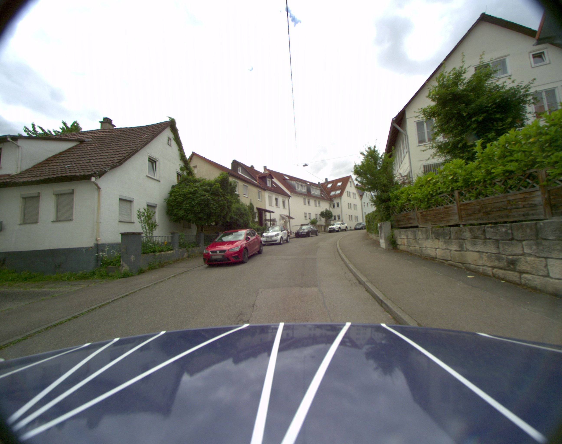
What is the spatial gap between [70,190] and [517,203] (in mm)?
13459

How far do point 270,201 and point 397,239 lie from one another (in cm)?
1903

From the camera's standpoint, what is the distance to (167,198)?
38.7 ft

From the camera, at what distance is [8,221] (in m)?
8.06

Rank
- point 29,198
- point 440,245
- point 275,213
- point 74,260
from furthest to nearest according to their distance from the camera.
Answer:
1. point 275,213
2. point 29,198
3. point 74,260
4. point 440,245

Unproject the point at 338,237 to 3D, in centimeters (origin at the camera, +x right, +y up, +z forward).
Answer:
(553, -132, 1945)

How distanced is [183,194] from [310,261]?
777 cm

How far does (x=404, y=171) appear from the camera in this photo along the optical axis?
15715 millimetres

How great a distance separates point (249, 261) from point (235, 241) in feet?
5.01

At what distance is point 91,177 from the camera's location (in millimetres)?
7446

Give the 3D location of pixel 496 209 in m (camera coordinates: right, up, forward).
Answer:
(4.45, 0.30, 4.10)

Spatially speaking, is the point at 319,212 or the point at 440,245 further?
the point at 319,212

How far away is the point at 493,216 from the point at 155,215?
1329 centimetres

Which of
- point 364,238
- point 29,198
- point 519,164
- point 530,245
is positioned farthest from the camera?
point 364,238

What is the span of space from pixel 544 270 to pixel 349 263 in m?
4.37

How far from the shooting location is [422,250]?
6.11 m

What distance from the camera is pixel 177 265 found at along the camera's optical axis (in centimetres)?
951

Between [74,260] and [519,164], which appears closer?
[519,164]

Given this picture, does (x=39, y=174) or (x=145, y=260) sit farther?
(x=39, y=174)

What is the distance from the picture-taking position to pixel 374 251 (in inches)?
345

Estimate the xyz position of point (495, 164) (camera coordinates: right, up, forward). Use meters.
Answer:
(4.39, 1.23, 4.06)

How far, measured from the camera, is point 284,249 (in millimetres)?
12928

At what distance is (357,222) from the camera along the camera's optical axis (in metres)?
47.3
